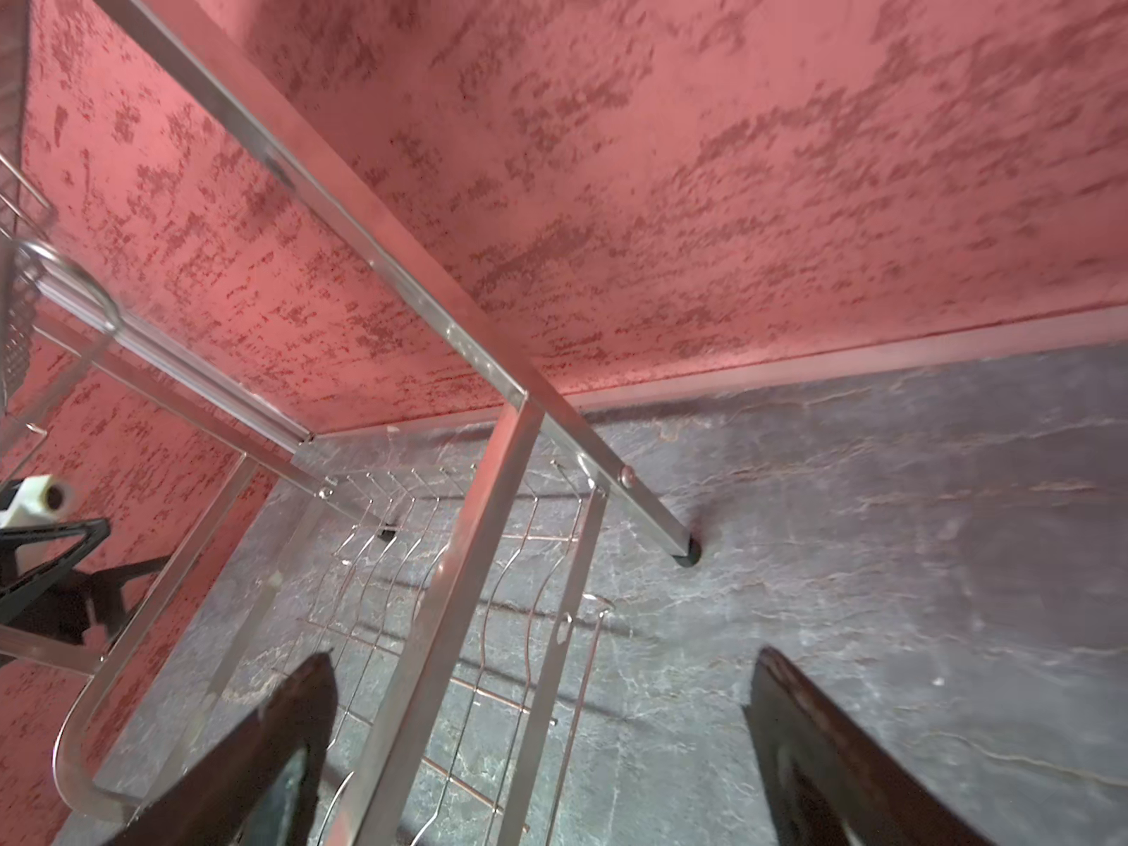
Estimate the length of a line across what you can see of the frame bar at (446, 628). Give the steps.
Physical span ~ 1.6 cm
Edges: (415, 618), (464, 635)
Span in pixels = sqrt((464 - 415)**2 + (635 - 618)**2) = 52 px
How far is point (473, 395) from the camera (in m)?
0.52
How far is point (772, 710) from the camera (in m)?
0.09
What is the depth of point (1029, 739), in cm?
15.8
